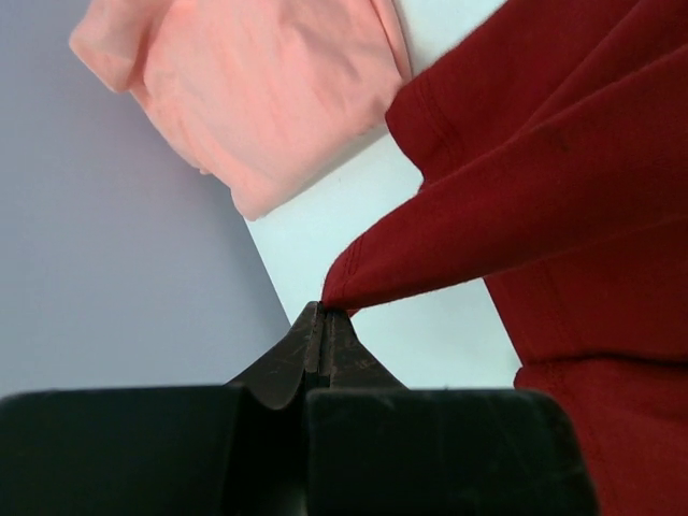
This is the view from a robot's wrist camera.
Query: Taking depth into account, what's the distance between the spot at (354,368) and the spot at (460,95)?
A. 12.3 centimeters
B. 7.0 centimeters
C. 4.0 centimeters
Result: A
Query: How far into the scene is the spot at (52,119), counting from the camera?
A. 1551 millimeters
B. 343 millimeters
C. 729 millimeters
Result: B
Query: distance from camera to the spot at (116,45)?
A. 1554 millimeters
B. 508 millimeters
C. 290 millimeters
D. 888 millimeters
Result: C
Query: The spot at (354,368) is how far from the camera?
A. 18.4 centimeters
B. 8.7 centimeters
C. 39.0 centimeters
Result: B
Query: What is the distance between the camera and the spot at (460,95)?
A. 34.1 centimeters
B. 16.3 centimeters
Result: B
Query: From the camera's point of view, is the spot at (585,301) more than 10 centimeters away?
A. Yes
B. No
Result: A
